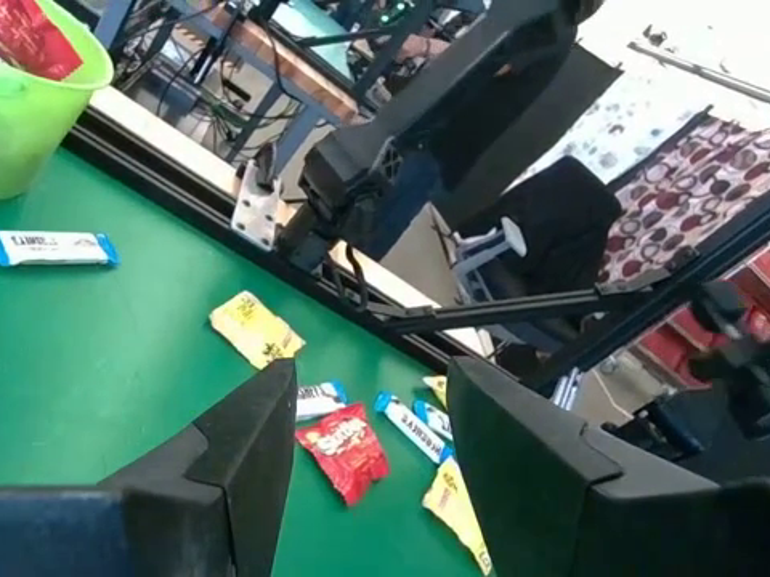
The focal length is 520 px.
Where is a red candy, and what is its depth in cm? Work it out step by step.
Pixel: (339, 439)
Edges: (327, 417), (366, 490)
Span in pixels = sqrt((366 - 327)^2 + (490 - 417)^2) = 83 px
Physical span: about 6.6 cm
Depth = focal length * physical span / span in pixels = 520 * 6.6 / 83 = 41.3 cm
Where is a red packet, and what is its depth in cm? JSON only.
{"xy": [4, 26], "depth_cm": 34.2}
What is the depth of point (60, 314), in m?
0.351
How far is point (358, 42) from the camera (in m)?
1.691
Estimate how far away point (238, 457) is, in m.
0.064
